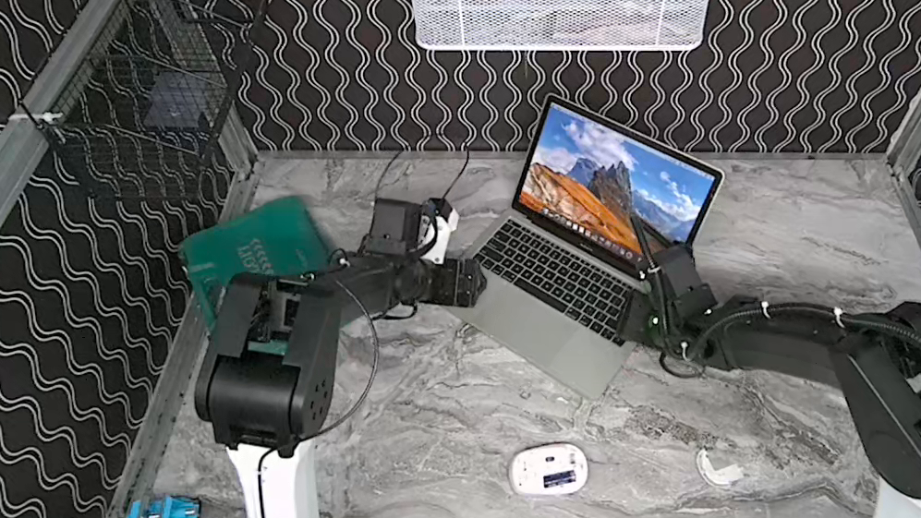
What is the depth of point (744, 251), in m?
1.106
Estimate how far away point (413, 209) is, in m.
0.867
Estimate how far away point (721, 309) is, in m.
0.747
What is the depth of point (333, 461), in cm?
88.5
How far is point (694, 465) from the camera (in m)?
0.880
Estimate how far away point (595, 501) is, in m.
0.857
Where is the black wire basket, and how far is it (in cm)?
(154, 78), 99.0 cm
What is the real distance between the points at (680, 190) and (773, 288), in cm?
22.5
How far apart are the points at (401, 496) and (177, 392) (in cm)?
37.0
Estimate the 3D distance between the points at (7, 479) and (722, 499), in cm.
79.5
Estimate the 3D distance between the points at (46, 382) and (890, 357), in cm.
86.6
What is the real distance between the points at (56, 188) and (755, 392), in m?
0.909
